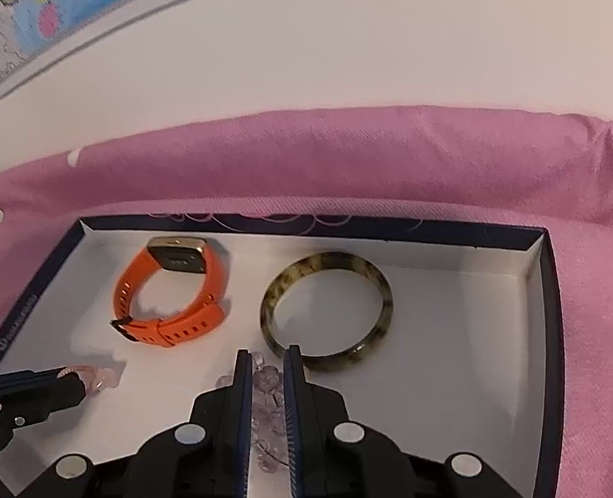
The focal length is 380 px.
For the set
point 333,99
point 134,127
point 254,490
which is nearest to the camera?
point 254,490

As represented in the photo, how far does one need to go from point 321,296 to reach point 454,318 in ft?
0.210

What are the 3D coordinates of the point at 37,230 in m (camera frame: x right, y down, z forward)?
(-0.265, -0.022, 0.311)

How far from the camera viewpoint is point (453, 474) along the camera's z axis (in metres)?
0.059

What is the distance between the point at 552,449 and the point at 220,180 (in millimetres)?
258

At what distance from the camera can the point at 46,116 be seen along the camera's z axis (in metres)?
0.317

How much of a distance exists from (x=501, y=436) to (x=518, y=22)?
0.195m

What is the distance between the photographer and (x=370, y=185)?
23.3 centimetres

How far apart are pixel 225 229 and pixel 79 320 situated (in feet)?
0.387

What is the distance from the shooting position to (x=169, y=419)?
0.511ft

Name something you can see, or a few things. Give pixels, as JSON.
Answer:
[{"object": "bangle", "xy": [327, 304]}]

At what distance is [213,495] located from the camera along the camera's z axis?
0.058m

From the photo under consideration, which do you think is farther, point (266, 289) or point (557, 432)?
point (266, 289)

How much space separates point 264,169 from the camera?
0.835 ft

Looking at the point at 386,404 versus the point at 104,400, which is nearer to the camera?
the point at 386,404

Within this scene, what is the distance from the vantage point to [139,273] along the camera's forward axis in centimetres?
21.4

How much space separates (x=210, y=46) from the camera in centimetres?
22.2

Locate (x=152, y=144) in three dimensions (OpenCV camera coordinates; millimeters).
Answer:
(-124, -87, 285)
